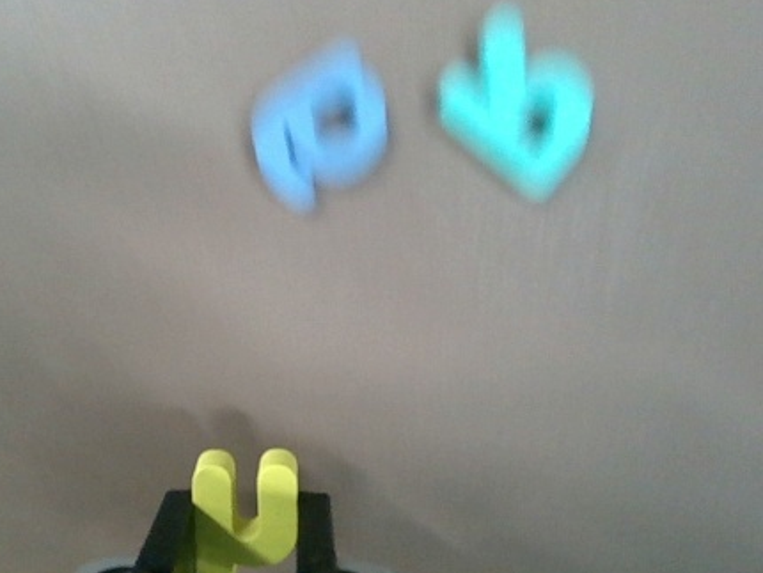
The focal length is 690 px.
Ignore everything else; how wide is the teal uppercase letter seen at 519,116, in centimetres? Looks like 3.4 centimetres.
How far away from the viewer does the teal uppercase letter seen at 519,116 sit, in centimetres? It's roughly 16.5 centimetres from the lens.
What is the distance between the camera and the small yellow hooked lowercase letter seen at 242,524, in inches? Somewhere near 6.1 inches.
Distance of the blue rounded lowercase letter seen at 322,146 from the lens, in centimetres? Around 16.8 centimetres.
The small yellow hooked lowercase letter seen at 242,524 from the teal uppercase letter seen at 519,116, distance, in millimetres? Straight line: 116 millimetres.
